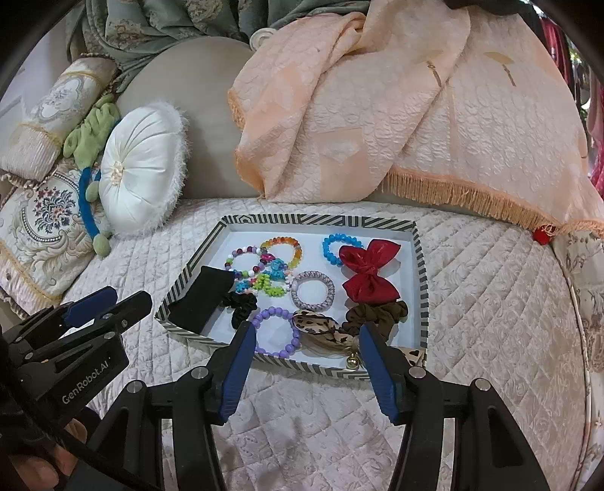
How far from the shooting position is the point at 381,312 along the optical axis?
223 millimetres

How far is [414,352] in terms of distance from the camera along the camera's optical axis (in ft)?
0.573

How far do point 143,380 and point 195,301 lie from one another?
0.456 feet

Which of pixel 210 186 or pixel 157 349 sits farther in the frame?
pixel 210 186

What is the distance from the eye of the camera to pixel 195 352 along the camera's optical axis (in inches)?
10.22

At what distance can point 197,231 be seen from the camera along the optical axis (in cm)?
46.0

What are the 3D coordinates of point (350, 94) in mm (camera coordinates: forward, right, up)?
(313, 79, 297)

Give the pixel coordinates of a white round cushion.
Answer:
(140, 170)

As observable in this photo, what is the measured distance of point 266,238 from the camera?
1.270 ft

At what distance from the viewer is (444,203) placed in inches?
14.21

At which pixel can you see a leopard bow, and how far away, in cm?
[321, 329], 22.0 cm

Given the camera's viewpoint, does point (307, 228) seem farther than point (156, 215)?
No

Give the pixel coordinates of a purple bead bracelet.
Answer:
[276, 332]

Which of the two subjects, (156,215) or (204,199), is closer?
(156,215)

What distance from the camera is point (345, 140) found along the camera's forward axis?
13.89 inches

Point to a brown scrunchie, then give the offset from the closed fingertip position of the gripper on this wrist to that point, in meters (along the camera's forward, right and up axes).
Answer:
[378,315], offset (0.098, 0.075, -0.012)

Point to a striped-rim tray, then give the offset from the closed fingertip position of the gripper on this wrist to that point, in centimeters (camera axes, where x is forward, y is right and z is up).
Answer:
(421, 261), offset (13.3, 14.4, 4.5)

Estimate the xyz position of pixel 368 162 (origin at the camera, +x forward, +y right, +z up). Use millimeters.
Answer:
(351, 108, 176)

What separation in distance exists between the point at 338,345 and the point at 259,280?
142 millimetres

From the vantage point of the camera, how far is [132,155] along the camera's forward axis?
1.337 feet

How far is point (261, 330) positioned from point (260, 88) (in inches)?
17.40

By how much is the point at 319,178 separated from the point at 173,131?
1.225 feet

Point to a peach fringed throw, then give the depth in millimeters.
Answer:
(396, 113), 284 millimeters
